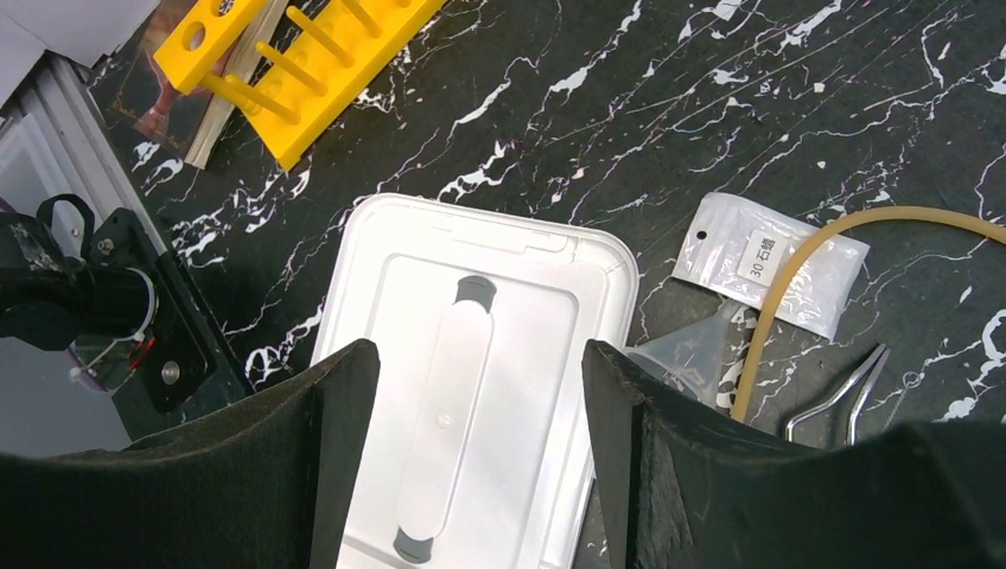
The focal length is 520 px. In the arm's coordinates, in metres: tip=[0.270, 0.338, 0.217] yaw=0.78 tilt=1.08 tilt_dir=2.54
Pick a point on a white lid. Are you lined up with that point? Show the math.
White lid: pixel (479, 293)
Spot straight below the gripper: (589, 365)
Error right in the image ≈ -0.075 m
Error up in the image ≈ 0.051 m
Image right, in the arm's axes = (cos(yaw), sin(yaw)) = (cos(0.78), sin(0.78)) = (0.711, 0.703)
Image up, in the arm's axes = (-sin(yaw), cos(yaw)) = (-0.703, 0.711)
Move = error right × image right + error up × image up = -0.075 × (0.711, 0.703) + 0.051 × (-0.703, 0.711) = (-0.089, -0.016) m
Target = tip + move = (0.270, 0.338) + (-0.089, -0.016) = (0.181, 0.322) m
Length of the move = √((-0.089)² + (-0.016)²) = 0.090 m
Lined up (within 0.02 m)? 0.090 ≥ 0.02, so no
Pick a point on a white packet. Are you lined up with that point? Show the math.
White packet: pixel (742, 240)
Spot straight below the gripper: (589, 365)
Error right in the image ≈ 0.094 m
Error up in the image ≈ 0.071 m
Image right, in the arm's axes = (cos(yaw), sin(yaw)) = (cos(0.78), sin(0.78)) = (0.711, 0.703)
Image up, in the arm's axes = (-sin(yaw), cos(yaw)) = (-0.703, 0.711)
Move = error right × image right + error up × image up = 0.094 × (0.711, 0.703) + 0.071 × (-0.703, 0.711) = (0.017, 0.117) m
Target = tip + move = (0.270, 0.338) + (0.017, 0.117) = (0.287, 0.455) m
Length of the move = √(0.017² + 0.117²) = 0.118 m
Lined up (within 0.02 m)? 0.118 ≥ 0.02, so no
